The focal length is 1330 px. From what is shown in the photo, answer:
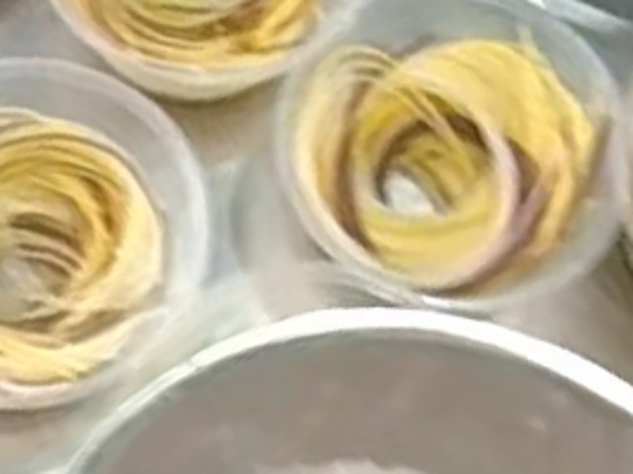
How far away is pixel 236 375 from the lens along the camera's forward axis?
0.46 metres

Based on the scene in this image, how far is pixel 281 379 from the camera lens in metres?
0.48

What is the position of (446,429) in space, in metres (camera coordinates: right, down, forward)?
(0.047, 0.071, 0.514)

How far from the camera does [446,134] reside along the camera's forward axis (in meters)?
0.70

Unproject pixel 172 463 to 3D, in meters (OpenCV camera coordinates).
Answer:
(-0.052, 0.081, 0.485)

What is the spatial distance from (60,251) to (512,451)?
24.9cm

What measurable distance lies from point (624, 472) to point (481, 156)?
241mm

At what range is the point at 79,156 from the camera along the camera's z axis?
25.31 inches

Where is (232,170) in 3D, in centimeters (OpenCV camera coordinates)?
(-4.5, -3.5, 70.8)

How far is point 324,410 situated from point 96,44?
0.848 ft

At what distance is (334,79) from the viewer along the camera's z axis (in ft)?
2.19

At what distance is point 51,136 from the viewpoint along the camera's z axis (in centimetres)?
64.0

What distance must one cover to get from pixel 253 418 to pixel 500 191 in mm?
239

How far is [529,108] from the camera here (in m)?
0.68

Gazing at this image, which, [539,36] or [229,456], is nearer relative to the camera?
[229,456]

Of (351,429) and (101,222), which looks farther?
(101,222)

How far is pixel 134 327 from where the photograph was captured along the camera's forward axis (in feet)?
1.99

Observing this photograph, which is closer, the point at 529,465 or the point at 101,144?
the point at 529,465

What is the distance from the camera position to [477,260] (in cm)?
66.5

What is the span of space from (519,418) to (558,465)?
24 mm

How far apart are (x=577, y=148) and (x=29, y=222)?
10.55 inches
